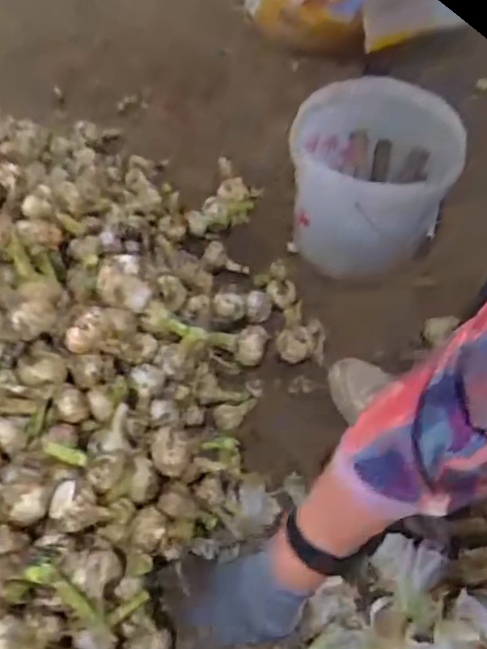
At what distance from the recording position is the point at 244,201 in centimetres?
100.5

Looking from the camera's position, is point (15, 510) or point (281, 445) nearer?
point (15, 510)

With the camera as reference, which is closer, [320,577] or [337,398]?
[320,577]

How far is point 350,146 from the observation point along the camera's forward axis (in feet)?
3.043

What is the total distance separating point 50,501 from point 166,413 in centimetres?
18.6

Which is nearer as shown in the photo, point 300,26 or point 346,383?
point 346,383

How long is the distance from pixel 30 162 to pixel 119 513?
59.6cm

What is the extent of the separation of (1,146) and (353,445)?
29.32 inches

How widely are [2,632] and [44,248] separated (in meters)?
0.465

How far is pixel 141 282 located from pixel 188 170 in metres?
0.482

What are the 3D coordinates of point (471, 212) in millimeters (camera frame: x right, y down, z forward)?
(331, -163, 856)

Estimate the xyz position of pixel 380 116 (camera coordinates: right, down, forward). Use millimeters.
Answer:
(210, -319, 905)

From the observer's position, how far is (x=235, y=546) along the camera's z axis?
0.715m

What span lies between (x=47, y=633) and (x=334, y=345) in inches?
21.44

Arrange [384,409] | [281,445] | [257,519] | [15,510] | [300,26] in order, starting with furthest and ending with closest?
1. [300,26]
2. [281,445]
3. [257,519]
4. [15,510]
5. [384,409]

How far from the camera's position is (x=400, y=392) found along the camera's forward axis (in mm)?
433

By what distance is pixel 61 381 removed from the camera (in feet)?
2.287

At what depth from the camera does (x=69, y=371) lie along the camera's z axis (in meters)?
0.723

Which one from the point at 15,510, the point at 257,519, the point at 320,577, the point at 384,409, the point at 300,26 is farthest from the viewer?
the point at 300,26

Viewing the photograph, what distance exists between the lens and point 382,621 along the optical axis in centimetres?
63.7

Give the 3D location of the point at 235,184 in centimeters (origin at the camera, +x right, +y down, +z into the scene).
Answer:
(-1.5, -24.4, 102.3)

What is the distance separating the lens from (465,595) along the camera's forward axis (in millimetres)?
642

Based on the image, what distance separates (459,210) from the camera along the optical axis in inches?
33.49
